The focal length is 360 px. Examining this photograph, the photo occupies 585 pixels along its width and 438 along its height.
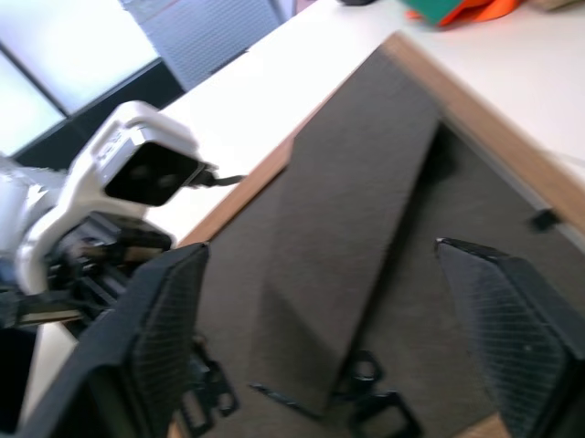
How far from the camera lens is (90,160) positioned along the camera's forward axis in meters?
0.17

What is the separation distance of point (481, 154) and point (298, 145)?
86 millimetres

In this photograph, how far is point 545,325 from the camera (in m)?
0.06

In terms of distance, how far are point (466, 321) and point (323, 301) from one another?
71 millimetres

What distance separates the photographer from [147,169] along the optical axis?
0.17 meters

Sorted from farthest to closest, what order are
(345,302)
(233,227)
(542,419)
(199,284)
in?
1. (233,227)
2. (345,302)
3. (199,284)
4. (542,419)

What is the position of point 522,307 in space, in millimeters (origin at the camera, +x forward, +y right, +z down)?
(67, 44, 17)

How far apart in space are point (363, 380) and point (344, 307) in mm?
29

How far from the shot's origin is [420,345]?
13.7 centimetres

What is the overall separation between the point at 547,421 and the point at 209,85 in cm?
65.5

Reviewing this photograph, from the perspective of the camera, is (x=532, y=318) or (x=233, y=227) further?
(x=233, y=227)

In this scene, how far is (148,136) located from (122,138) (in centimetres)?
1.3

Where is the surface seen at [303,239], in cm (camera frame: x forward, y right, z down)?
(16.4, 0.7, 0.9)

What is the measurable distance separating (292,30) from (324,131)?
1.754ft

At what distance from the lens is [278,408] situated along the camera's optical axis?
151 millimetres

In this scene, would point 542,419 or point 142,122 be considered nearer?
point 542,419

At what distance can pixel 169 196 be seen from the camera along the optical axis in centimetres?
18.5

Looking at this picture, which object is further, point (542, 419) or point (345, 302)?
point (345, 302)

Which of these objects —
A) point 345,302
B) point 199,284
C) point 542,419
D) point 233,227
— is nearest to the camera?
point 542,419

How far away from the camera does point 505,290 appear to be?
72mm

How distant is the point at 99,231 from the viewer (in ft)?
0.56

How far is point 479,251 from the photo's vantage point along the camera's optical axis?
0.281 feet

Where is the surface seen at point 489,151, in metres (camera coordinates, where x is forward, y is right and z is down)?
(0.150, 0.085, -0.029)
